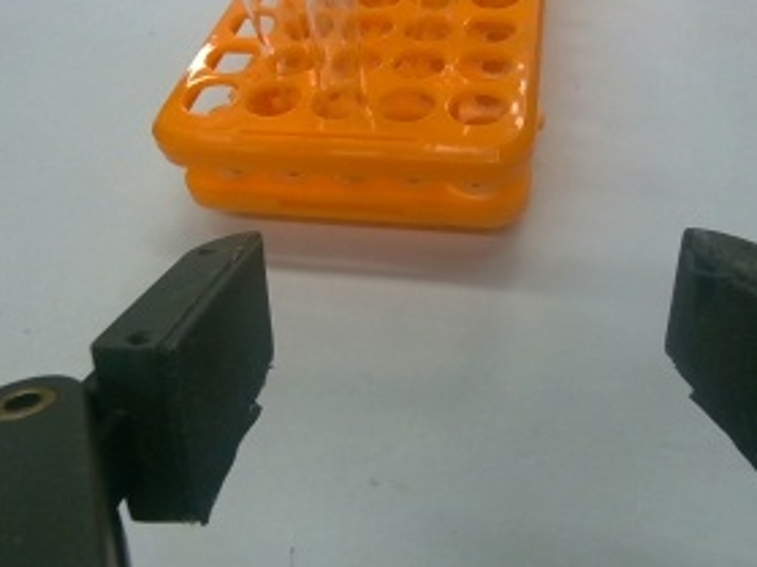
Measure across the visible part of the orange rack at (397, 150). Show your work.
Physical size ≈ 12.1 cm
Opposite edges: (188, 73), (535, 90)
Apparent size = √((535 − 188)² + (90 − 73)²) = 347 px
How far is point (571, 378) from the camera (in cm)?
17.9
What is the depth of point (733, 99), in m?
0.257
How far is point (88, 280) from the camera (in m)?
0.215
